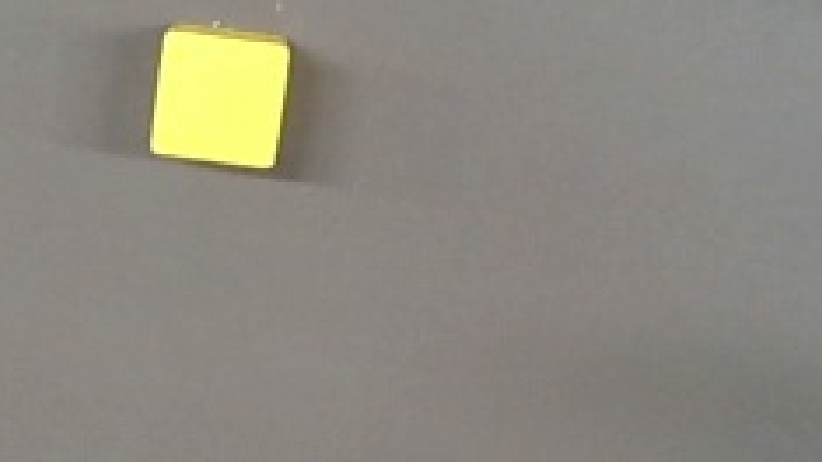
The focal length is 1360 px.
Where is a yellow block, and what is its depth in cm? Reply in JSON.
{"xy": [222, 78], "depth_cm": 53.0}
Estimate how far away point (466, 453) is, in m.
0.608
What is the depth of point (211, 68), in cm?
53.0
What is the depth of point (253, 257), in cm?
59.3
